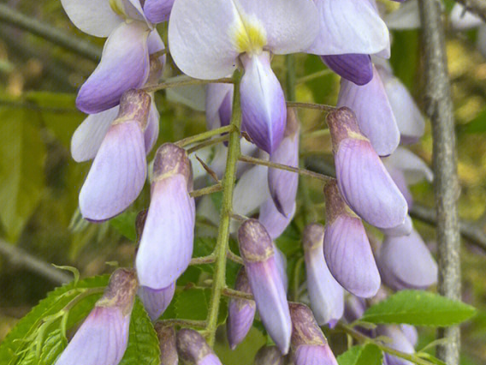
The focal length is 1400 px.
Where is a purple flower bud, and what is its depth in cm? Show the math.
Location: (167, 220)
Endpoints: (158, 288), (177, 144)
Apparent span = sqrt((177 - 158)^2 + (288 - 144)^2) = 145 px
Actual span: about 2.3 cm
Distance = focal length * actual span / apparent span = 1400 * 2.3 / 145 = 22.2 cm
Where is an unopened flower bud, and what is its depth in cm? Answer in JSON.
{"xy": [98, 338], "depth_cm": 21.8}
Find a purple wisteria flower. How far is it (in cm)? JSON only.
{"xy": [243, 34], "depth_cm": 22.8}
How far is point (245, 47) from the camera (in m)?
0.229
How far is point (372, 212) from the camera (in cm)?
22.9
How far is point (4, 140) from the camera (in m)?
0.413
